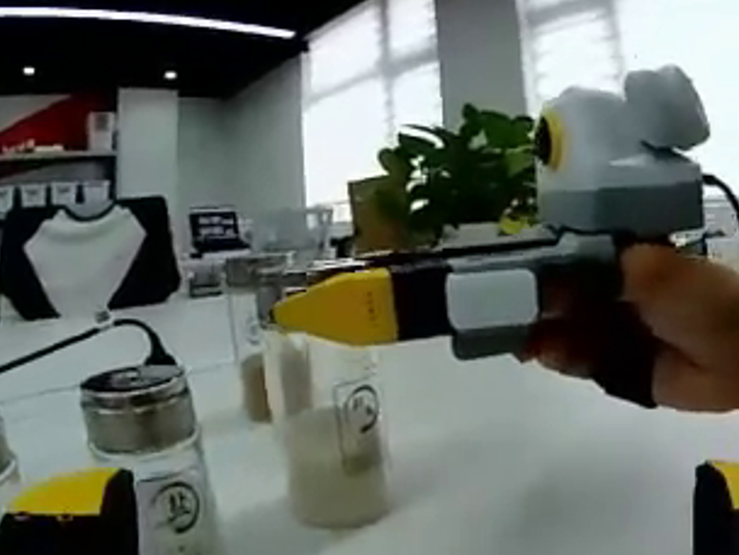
<question>How far do you reckon the potted plant located at (x=465, y=169) is from the spot at (x=130, y=400)?</question>
<answer>~33.8 in</answer>
<question>The bottle located at (x=331, y=429) is how far from the camera?</question>
<answer>~8.5 in</answer>
<question>I'm wondering how far the labelled jar located at (x=156, y=473) is from the bottle located at (x=331, y=429).</question>
<answer>~3.2 in</answer>
<question>Determine the distance from the spot at (x=295, y=512) to the spot at (x=161, y=242).</question>
<answer>~40.6 in</answer>
<question>How far from the camera would you say the spot at (x=543, y=519) is?</question>
<answer>~8.2 in</answer>
<question>Estimate the camera's range to the potted plant located at (x=465, y=169).</question>
<answer>~37.0 in</answer>
<question>Range to the labelled jar located at (x=156, y=473)?</question>
<answer>~6.4 in</answer>
